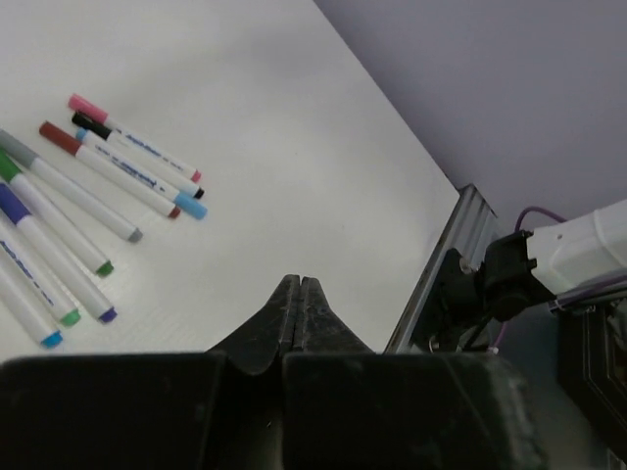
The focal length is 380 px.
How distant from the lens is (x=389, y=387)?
0.105 feet

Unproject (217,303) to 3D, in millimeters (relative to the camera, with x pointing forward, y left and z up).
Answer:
(339, 88, -55)

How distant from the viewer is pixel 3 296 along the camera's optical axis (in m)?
0.25

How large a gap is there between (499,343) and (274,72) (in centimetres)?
53.2

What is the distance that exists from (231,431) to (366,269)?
437mm

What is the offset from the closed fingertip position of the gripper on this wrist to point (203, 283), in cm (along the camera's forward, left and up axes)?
(18.8, 9.4, -2.2)

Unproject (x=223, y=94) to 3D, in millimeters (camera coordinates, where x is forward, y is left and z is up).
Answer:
(434, 105, 166)

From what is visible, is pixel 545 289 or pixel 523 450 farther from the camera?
pixel 545 289

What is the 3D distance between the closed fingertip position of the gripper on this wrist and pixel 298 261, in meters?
0.26

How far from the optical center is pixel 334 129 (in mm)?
542

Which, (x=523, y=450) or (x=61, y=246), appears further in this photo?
(x=61, y=246)

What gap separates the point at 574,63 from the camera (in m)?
0.56

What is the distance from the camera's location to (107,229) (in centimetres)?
30.4

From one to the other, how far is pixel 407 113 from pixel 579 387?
604 millimetres

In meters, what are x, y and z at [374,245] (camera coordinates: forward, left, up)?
(0.503, -0.077, -0.006)

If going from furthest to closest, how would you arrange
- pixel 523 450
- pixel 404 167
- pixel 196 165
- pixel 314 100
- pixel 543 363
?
pixel 543 363 > pixel 404 167 > pixel 314 100 > pixel 196 165 > pixel 523 450

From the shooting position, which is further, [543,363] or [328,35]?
[543,363]

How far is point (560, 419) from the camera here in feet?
2.17

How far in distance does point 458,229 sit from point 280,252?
37.4 cm

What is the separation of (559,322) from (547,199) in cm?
29.0

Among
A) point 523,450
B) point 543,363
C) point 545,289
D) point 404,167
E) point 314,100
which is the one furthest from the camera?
point 543,363

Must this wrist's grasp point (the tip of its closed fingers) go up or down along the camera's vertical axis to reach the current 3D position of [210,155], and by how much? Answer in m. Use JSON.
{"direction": "up", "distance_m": 0.104}

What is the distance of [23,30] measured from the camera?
0.32 m

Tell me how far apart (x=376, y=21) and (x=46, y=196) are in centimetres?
58.7

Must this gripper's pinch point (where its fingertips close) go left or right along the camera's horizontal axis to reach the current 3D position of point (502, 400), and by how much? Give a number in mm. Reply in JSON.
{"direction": "right", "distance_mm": 21}

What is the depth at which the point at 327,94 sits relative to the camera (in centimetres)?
56.3

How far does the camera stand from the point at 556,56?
56.5cm
